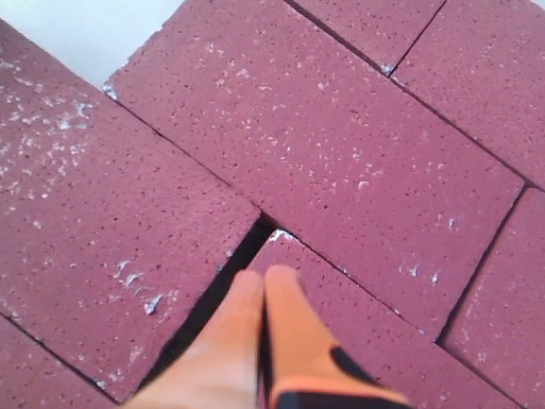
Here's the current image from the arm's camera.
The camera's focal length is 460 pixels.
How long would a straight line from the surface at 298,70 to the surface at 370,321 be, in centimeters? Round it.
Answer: 15 cm
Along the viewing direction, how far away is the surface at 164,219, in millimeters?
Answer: 254 mm
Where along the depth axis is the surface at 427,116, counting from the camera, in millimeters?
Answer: 291 mm
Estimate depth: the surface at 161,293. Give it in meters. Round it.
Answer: 0.25 m
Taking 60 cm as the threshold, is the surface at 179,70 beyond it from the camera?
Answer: No
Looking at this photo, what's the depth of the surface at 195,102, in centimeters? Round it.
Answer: 27 cm
